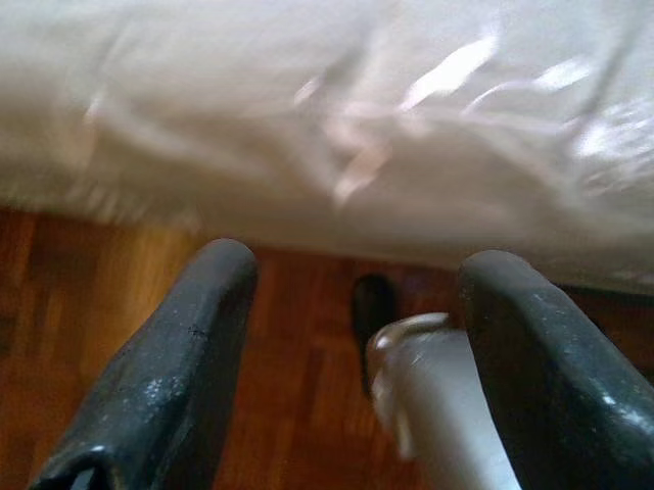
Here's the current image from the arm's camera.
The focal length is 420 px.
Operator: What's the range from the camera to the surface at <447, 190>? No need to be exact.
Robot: About 24 centimetres.
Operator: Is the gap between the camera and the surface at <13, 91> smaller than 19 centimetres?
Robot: No.
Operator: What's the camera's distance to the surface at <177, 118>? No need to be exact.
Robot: About 25 centimetres.
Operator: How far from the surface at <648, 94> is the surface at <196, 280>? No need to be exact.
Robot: About 26 centimetres.
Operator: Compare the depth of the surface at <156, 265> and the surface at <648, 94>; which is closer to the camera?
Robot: The surface at <648, 94>.
